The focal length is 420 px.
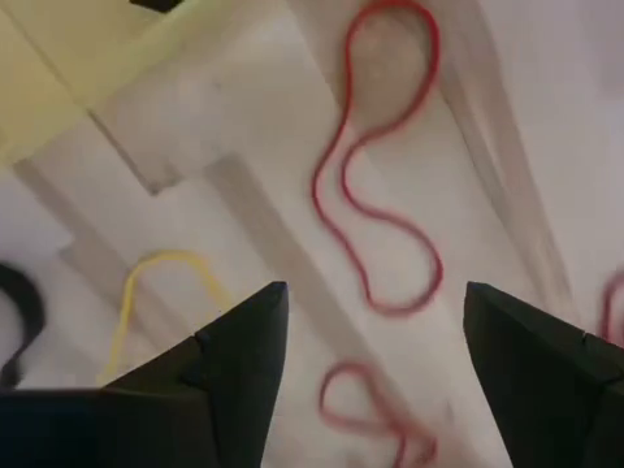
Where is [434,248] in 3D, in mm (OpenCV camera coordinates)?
(55, 7, 185)

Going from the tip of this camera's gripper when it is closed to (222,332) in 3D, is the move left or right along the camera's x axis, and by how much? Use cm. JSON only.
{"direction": "left", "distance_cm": 3.5}

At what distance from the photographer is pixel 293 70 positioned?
0.156m

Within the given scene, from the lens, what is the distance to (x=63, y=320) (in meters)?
0.218

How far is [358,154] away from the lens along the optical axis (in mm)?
168

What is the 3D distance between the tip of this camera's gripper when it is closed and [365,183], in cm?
7.7

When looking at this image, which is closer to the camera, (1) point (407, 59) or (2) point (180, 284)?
(1) point (407, 59)

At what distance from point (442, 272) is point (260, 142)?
9.9cm

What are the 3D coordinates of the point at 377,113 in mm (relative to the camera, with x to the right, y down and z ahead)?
(25, -46, 161)

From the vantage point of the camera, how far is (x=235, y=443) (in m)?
0.071

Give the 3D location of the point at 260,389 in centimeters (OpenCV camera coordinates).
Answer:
(-1.0, 3.0, 8.3)

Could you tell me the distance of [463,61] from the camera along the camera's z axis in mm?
150

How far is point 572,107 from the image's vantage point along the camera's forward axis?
153 millimetres

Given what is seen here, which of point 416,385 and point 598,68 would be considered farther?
point 416,385

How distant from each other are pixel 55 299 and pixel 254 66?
149 millimetres

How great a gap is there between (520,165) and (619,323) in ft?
0.337

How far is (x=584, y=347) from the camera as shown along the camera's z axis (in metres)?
0.067

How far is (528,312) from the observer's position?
0.084 metres

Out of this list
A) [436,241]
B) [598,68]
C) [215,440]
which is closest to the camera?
[215,440]

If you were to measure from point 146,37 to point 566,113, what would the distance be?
15.8cm

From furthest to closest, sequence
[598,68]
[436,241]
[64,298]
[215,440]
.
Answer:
1. [64,298]
2. [436,241]
3. [598,68]
4. [215,440]

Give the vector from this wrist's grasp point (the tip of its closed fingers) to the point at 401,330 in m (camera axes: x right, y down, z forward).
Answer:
(0.025, 0.030, 0.099)

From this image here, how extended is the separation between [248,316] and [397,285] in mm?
123

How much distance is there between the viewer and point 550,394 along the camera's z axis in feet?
0.223

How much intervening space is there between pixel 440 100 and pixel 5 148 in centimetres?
17.3

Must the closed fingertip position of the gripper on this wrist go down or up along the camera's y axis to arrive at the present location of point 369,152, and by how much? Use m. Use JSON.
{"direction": "up", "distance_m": 0.051}
